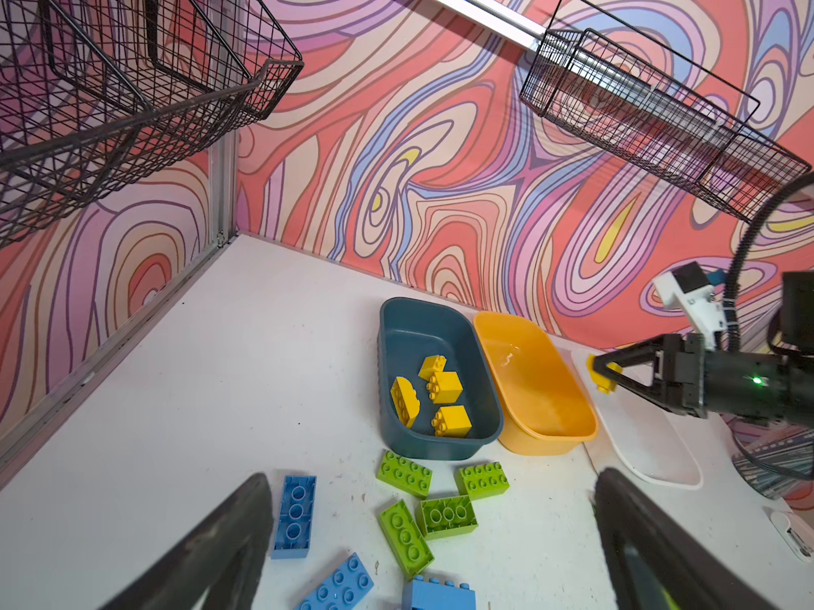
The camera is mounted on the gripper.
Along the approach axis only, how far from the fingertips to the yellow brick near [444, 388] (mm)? Around 333 mm
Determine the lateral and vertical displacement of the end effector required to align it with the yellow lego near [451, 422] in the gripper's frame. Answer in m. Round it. 0.03 m right, 0.26 m down
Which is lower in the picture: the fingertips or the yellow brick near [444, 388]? The fingertips
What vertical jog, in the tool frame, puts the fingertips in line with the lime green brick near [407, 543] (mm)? 286 mm down
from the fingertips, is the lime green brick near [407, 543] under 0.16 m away No
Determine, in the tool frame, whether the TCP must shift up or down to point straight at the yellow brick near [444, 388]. Down
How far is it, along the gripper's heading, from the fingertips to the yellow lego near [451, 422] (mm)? Around 281 mm
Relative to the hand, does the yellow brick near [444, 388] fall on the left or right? Right
